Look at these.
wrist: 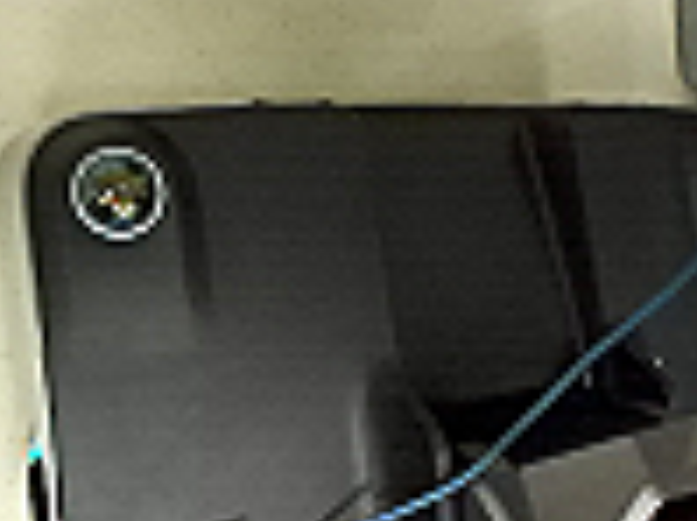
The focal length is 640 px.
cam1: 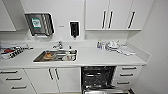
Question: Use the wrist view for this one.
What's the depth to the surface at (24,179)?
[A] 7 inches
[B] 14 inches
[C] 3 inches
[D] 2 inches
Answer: B

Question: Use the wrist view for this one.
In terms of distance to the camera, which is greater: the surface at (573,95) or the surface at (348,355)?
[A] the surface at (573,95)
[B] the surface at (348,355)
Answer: A

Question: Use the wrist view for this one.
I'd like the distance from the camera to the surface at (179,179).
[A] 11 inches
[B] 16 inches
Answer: B

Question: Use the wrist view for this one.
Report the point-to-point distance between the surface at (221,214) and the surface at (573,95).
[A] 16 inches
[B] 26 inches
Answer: B

